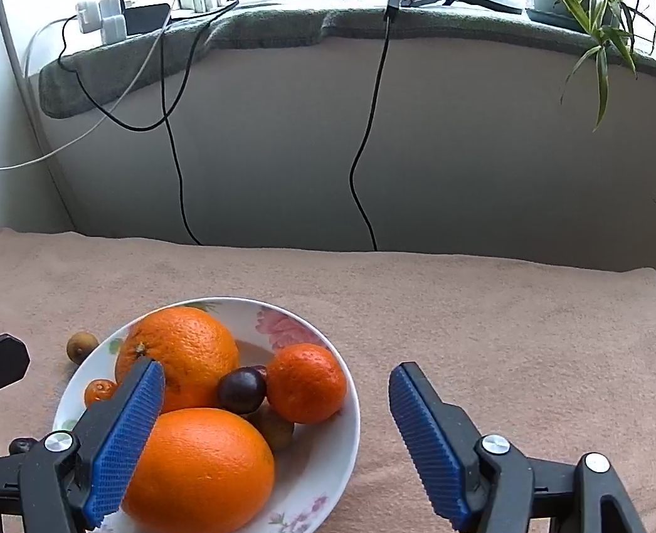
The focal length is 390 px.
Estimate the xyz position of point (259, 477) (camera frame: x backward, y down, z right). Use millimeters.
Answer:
(-147, 91, -27)

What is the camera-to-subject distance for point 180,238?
1.735 feet

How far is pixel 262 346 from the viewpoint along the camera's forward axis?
23.7 centimetres

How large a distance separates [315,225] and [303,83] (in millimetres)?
176

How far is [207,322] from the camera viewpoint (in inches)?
8.03

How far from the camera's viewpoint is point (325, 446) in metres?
0.180

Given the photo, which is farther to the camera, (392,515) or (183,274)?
(183,274)

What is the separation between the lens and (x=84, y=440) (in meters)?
0.067

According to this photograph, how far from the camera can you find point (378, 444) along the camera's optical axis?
0.663 ft

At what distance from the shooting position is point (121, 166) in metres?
0.468

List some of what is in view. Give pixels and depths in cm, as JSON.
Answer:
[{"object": "brownish fruit", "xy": [277, 427], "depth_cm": 18.3}, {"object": "dark plum", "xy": [241, 387], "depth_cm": 17.7}, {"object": "pink towel", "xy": [522, 345], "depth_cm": 24.8}, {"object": "white flowered plate", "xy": [333, 457], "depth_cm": 17.2}, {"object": "small brown fruit", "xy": [82, 345], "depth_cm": 23.5}]

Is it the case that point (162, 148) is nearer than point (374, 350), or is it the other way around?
point (374, 350)

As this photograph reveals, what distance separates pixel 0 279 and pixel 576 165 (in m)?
0.683

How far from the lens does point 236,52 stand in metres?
0.358

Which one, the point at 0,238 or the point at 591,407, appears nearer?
the point at 591,407

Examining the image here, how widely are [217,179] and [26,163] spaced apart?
1.101 feet

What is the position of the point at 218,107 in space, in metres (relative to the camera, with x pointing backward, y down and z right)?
(-0.399, -0.181, -0.120)

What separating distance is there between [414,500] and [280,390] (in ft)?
0.313
